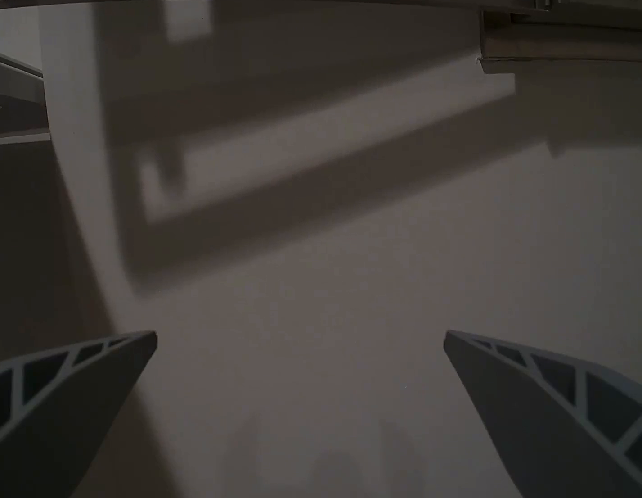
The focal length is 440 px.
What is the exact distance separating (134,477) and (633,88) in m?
0.482

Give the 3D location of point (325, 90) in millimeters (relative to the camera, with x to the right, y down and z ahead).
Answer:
(4, -100, 270)

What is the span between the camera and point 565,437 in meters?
0.072

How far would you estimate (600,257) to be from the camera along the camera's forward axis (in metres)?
0.346

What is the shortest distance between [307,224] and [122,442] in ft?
0.646

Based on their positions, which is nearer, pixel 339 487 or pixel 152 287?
pixel 152 287

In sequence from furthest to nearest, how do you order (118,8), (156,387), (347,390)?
(347,390) → (156,387) → (118,8)

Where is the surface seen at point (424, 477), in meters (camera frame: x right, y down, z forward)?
(0.084, 0.183, 0.349)

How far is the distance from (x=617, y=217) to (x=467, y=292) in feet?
0.485

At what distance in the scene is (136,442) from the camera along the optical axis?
29.0 cm

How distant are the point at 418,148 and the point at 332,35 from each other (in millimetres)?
93

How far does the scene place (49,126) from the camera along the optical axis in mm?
237

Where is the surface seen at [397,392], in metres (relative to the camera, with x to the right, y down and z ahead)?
(0.057, 0.107, 0.327)

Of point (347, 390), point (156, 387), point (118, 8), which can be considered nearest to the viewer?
point (118, 8)

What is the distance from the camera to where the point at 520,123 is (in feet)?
1.003

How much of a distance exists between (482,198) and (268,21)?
0.189 metres

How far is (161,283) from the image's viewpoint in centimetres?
27.2

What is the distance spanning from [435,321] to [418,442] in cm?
10.0

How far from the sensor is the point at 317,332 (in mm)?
303

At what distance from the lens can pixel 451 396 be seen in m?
0.338

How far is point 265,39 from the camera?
25.6 cm

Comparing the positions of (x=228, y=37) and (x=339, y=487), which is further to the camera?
(x=339, y=487)

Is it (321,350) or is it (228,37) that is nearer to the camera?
(228,37)
